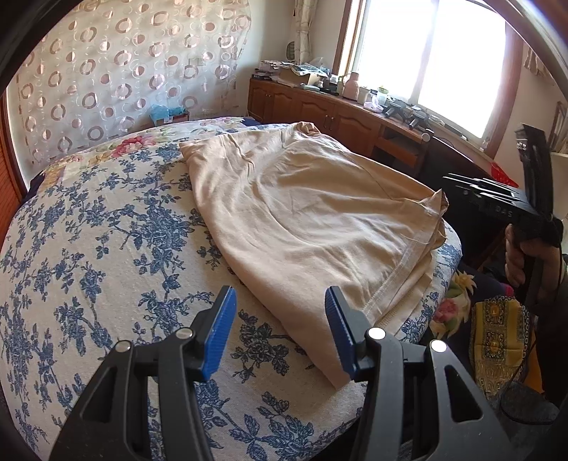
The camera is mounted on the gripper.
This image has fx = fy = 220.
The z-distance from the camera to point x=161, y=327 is 5.2 inches.
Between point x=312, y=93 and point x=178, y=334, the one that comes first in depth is point x=178, y=334.
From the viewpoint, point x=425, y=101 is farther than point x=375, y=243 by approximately 37.8 inches.
